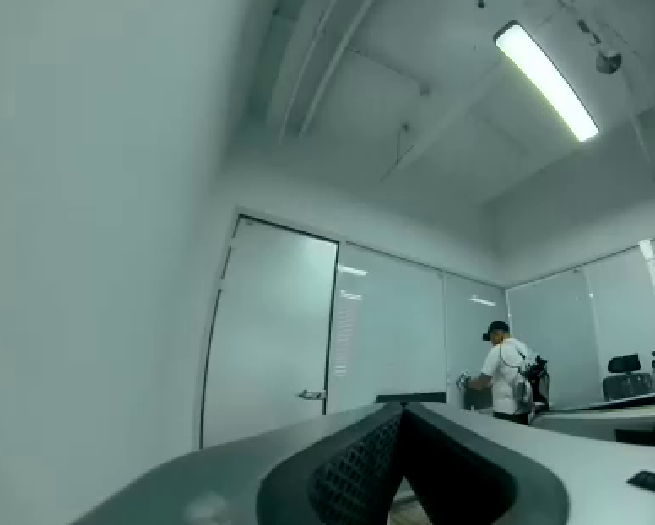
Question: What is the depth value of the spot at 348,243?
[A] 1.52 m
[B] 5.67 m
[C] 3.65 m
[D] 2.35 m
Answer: D

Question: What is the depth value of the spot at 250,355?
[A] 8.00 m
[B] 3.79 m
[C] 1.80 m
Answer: C

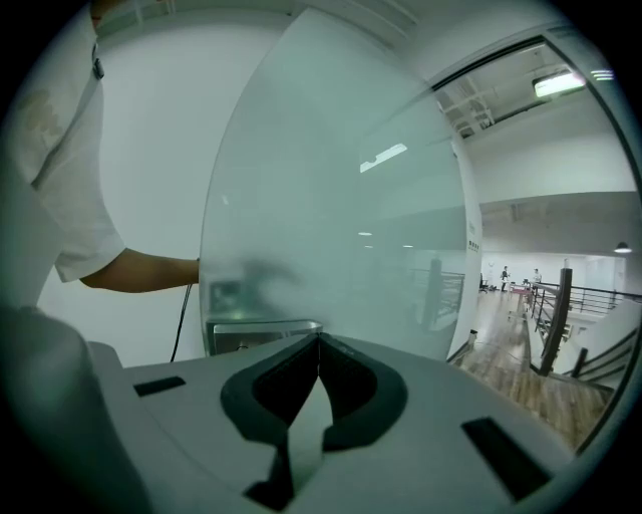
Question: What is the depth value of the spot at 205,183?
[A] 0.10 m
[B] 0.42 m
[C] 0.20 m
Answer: B

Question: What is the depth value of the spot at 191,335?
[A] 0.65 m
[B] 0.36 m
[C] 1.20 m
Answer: B

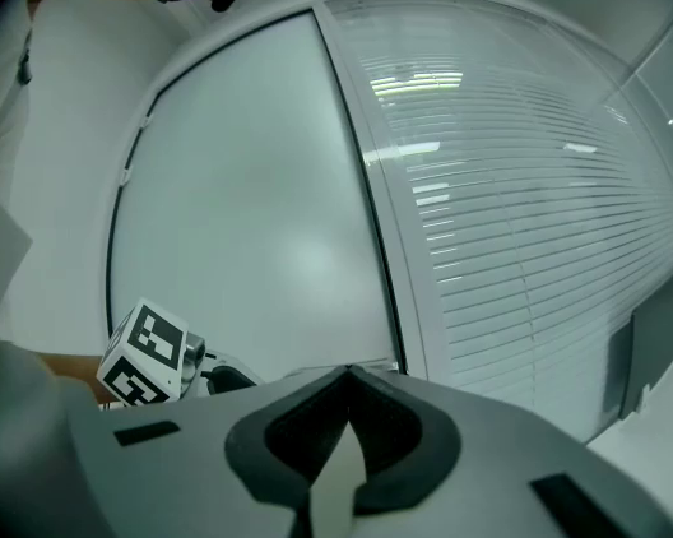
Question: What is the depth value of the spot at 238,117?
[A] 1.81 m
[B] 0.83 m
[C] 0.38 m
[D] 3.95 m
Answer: C

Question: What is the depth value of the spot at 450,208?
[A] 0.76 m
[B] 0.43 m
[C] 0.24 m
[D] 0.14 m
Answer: C

